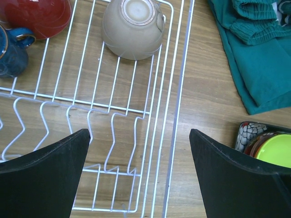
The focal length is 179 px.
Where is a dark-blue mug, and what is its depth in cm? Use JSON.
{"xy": [11, 52], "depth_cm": 23.3}
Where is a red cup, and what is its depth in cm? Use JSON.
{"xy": [38, 16], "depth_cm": 25.5}
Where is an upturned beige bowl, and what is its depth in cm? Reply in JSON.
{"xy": [133, 28], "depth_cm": 26.5}
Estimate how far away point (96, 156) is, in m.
0.32
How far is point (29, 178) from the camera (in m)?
0.07
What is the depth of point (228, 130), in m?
0.38
